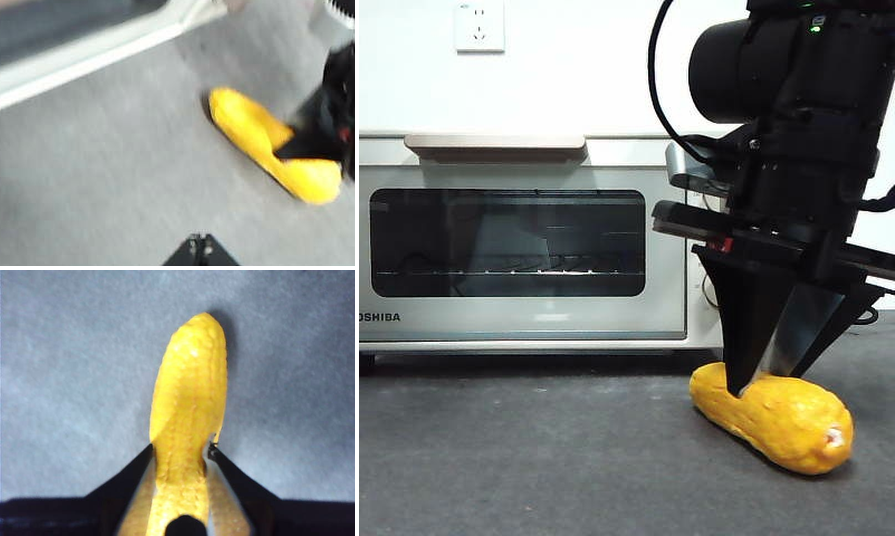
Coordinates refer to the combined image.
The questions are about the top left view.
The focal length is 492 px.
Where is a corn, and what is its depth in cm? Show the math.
Location: (268, 146)
Opposite edges: (257, 163), (285, 125)
Apparent size = √((285 - 257)² + (163 - 125)²) = 47 px
Physical size ≈ 3.9 cm
Distance = focal length · physical size / apparent size = 492 · 3.9 / 47 = 40.8 cm
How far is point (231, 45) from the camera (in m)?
0.465
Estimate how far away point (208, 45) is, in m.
0.453
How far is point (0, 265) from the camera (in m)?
0.310
